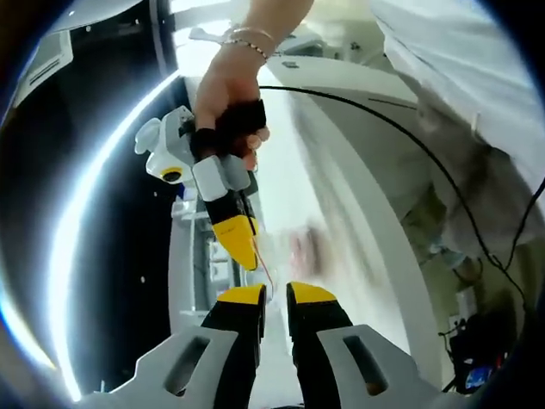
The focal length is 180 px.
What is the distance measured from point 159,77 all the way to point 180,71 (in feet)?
1.983

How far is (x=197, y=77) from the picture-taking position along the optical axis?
12.043ft

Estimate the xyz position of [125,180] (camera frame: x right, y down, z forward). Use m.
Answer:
(-2.206, -0.356, 2.063)

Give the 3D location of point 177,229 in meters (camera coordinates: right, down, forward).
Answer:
(-1.890, 0.499, 3.284)

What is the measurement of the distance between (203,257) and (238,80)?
10.013ft

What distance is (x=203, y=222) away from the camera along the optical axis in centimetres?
322.3

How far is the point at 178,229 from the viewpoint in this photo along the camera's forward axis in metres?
3.284

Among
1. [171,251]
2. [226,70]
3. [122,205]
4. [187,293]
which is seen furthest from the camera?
[171,251]

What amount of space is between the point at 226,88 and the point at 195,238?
279.8cm

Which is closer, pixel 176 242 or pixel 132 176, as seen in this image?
pixel 132 176

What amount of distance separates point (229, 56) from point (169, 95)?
4981 mm

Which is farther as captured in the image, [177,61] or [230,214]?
[177,61]

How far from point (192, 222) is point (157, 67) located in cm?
363.0

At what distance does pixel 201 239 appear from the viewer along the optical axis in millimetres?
2961

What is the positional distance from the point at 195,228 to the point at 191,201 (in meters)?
0.533

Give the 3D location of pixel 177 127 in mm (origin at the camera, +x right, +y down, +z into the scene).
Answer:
(-89, -71, 144)

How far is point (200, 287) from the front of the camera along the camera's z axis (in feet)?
7.538

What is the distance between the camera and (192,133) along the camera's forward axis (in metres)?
0.149

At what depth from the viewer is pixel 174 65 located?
9.768 ft

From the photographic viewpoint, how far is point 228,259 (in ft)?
7.664

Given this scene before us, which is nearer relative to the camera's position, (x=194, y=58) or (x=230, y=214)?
(x=230, y=214)

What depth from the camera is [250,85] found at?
150mm

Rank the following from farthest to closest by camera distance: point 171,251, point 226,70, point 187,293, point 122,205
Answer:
point 171,251 > point 187,293 > point 122,205 > point 226,70
